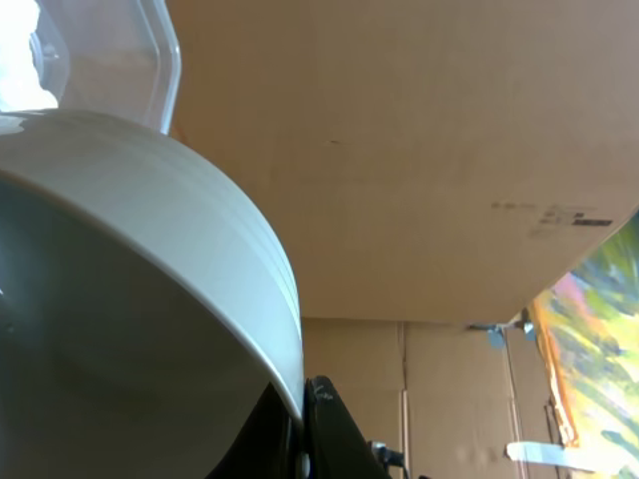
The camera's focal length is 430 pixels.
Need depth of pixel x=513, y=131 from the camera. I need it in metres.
0.626 m

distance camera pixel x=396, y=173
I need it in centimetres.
71.6 cm

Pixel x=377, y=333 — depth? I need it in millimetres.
1325 mm

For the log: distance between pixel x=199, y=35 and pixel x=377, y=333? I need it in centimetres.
102.3 cm

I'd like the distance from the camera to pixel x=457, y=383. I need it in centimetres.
127.0 cm

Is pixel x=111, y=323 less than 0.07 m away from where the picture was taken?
nope

